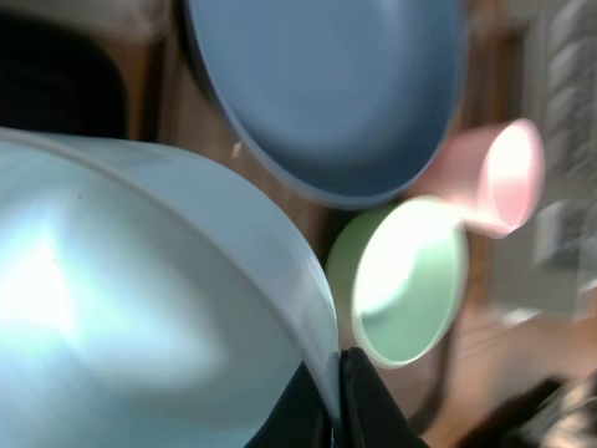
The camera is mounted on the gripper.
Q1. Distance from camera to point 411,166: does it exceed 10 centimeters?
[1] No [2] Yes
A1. 2

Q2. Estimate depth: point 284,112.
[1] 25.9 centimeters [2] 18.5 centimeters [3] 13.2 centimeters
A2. 1

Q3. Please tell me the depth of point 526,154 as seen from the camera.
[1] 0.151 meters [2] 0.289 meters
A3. 2

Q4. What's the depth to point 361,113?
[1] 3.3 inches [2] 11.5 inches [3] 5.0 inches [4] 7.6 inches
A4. 2

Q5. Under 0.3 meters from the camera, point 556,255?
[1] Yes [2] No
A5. 2

